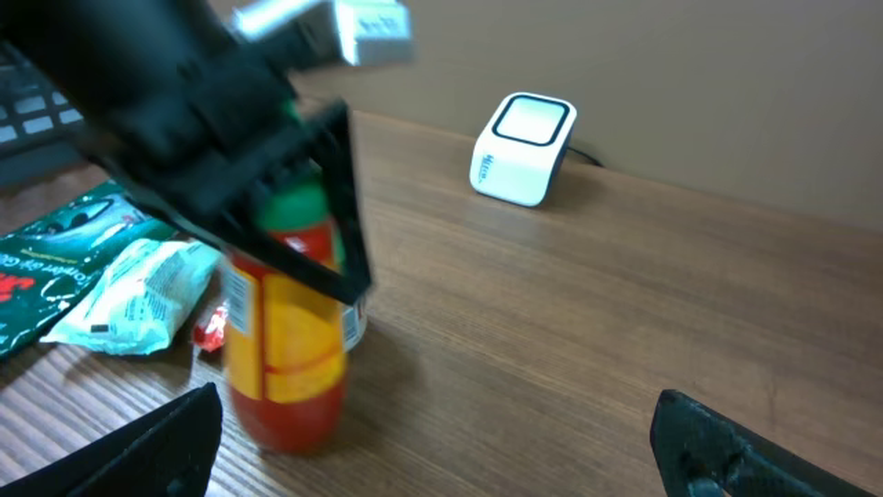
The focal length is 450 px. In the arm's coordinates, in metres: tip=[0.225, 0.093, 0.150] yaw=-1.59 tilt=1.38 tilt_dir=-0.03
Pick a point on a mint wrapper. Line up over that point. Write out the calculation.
Mint wrapper: at (57, 253)
Where the gripper would land: below the picture
Offset right in the picture ≈ -0.302 m
Offset up in the picture ≈ 0.231 m
Picture right, in the arm's axes = (cos(yaw), sin(yaw)) = (cos(-1.59), sin(-1.59)) = (-0.019, -1.000)
Picture up, in the arm's axes = (-sin(yaw), cos(yaw)) = (1.000, -0.019)
Move = offset right × picture right + offset up × picture up = -0.302 × (-0.019, -1.000) + 0.231 × (1.000, -0.019) = (0.237, 0.298) m
New position = tip + move = (0.225, 0.093) + (0.237, 0.298) = (0.462, 0.391) m
Distance to move = √(0.237² + 0.298²) = 0.381 m
Already lined up (within 0.02 m)? 0.381 ≥ 0.02, so no
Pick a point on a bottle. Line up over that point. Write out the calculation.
Bottle: at (283, 349)
Where the gripper would land: below the picture
Offset right in the picture ≈ -0.063 m
Offset up in the picture ≈ 0.076 m
Picture right, in the arm's axes = (cos(yaw), sin(yaw)) = (cos(-1.59), sin(-1.59)) = (-0.019, -1.000)
Picture up, in the arm's axes = (-sin(yaw), cos(yaw)) = (1.000, -0.019)
Move = offset right × picture right + offset up × picture up = -0.063 × (-0.019, -1.000) + 0.076 × (1.000, -0.019) = (0.077, 0.062) m
New position = tip + move = (0.225, 0.093) + (0.077, 0.062) = (0.302, 0.155) m
Distance to move = √(0.077² + 0.062²) = 0.099 m
Already lined up (within 0.02 m)? 0.099 ≥ 0.02, so no
